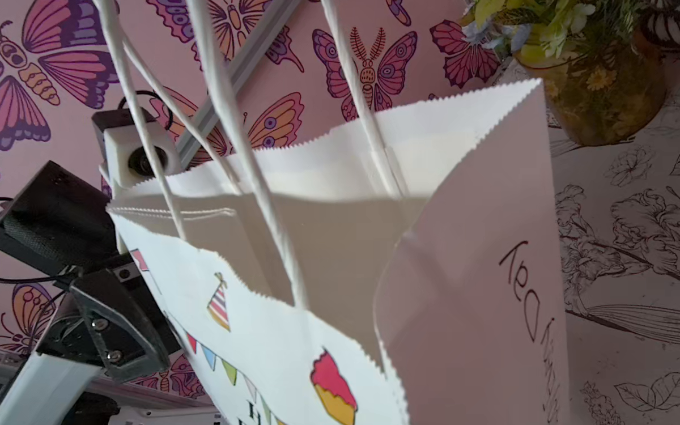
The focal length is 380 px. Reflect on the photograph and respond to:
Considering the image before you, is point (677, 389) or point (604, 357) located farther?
point (604, 357)

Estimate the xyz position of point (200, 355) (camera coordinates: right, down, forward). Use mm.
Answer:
(-68, 67, 199)

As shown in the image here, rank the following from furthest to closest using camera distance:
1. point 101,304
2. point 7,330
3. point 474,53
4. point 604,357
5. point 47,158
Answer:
point 474,53
point 7,330
point 47,158
point 604,357
point 101,304

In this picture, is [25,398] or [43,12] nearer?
[25,398]

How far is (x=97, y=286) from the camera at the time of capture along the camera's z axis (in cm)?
27.6

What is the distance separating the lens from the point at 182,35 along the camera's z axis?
26.16 inches

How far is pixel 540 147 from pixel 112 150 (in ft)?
0.780

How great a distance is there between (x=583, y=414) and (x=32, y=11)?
0.848m

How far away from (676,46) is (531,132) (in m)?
0.393

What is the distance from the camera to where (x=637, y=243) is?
41.8cm

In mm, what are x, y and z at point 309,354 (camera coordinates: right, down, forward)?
(-8, 37, 107)

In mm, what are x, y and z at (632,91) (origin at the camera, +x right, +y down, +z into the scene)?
(380, -147, 456)

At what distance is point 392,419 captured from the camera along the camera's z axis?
0.269 ft

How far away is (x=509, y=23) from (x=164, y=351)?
19.00 inches

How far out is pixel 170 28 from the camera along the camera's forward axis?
657 mm

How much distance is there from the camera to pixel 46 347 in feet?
1.175

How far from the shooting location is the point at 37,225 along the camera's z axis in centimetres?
29.6

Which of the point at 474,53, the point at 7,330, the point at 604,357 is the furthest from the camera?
the point at 474,53

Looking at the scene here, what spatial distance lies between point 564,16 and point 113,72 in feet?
2.094

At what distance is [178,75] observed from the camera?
679 mm

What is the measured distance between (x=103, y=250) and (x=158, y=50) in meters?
0.437

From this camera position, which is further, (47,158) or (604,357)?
(47,158)

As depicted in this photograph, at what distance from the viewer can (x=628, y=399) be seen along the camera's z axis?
35.0cm
